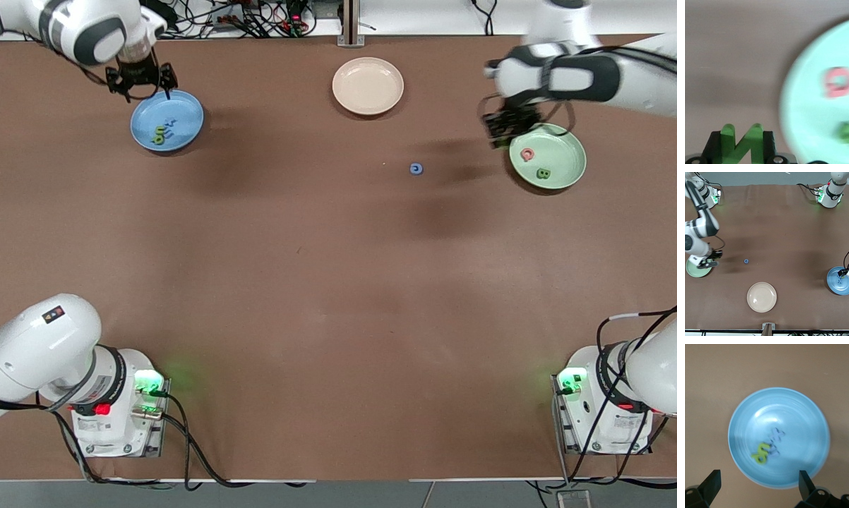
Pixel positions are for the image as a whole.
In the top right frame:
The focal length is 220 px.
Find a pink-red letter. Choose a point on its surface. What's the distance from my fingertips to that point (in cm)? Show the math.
Where the fingertips would meet: pixel (742, 142), depth ≈ 16.4 cm
Pink-red letter: pixel (839, 82), depth ≈ 23.8 cm
Forward = object depth - fingertip depth = 23.8 - 16.4 = 7.4 cm
Right of the fingertips ≈ 10.1 cm
Down from the fingertips ≈ -3.8 cm
Total distance = √(forward² + right² + down²) = √(7.4² + 10.1² + (-3.8)²) = 13.1 cm
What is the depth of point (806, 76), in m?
0.233
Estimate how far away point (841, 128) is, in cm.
25.1
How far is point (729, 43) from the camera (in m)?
0.243
